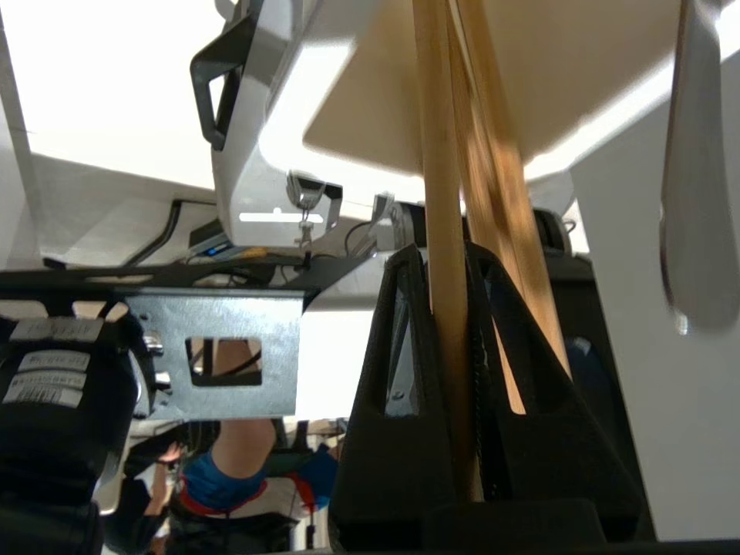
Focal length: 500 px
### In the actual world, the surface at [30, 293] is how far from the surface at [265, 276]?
~145 millimeters

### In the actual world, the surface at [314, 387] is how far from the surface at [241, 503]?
~992 millimeters

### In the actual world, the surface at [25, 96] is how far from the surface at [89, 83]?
~103 millimeters

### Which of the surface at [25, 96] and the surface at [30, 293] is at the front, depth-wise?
the surface at [30, 293]

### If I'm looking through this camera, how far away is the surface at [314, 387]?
~405 millimeters

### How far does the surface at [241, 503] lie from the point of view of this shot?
~1237 millimeters

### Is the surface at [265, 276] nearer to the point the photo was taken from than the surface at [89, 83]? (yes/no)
yes

